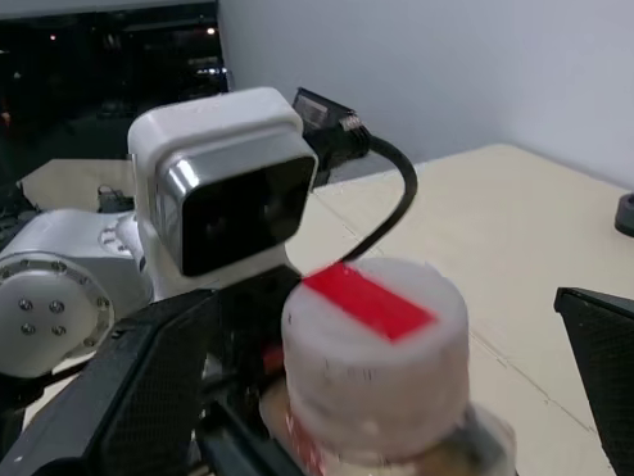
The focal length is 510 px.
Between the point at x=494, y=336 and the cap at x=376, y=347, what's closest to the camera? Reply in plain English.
The cap at x=376, y=347, by the look of it.
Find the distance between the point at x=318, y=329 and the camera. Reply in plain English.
Roughly 10.3 centimetres from the viewpoint.
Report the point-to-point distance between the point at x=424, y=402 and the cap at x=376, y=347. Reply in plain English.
roughly 1.5 centimetres
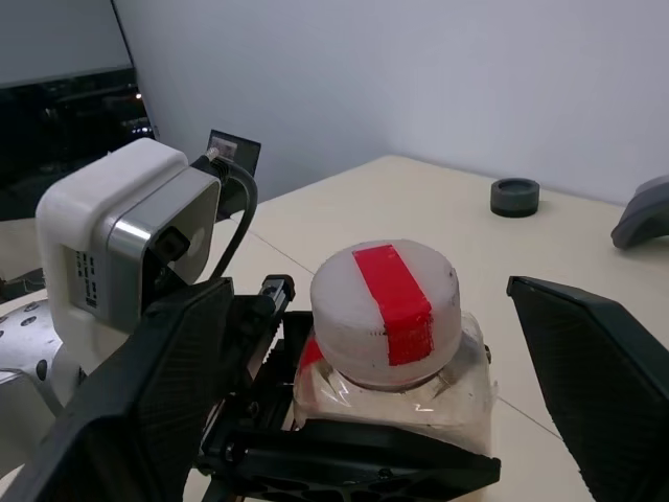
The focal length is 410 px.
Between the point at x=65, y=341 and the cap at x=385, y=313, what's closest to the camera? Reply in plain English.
The cap at x=385, y=313, by the look of it.
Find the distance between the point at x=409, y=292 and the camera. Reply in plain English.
Roughly 9.7 centimetres from the viewpoint.
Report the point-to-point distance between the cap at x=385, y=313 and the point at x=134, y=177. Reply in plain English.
roughly 8.2 centimetres
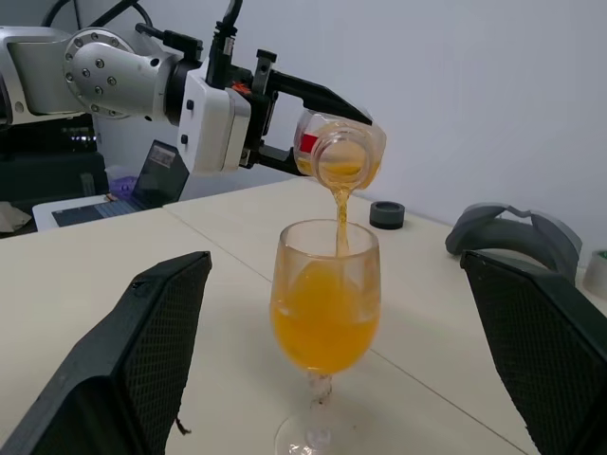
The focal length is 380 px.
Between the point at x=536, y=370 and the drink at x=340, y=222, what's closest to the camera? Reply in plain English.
The point at x=536, y=370, by the look of it.
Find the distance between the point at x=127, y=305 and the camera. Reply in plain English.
Roughly 6.9 centimetres from the viewpoint.
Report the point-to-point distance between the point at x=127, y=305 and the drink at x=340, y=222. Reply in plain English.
roughly 19.1 centimetres
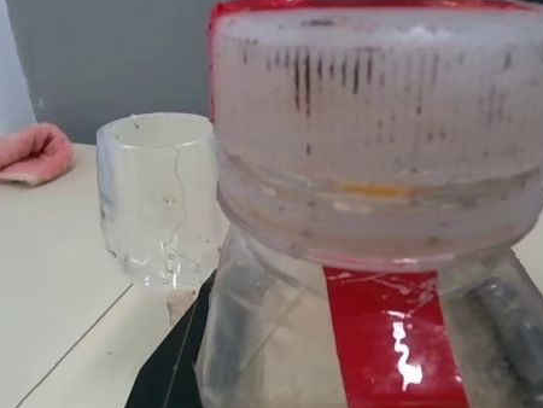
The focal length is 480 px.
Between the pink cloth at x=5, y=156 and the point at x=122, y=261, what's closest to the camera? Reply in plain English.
The point at x=122, y=261, by the look of it.
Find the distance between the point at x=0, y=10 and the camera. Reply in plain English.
Roughly 78.9 centimetres from the viewpoint.
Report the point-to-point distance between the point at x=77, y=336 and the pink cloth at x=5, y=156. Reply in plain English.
roughly 38.7 centimetres
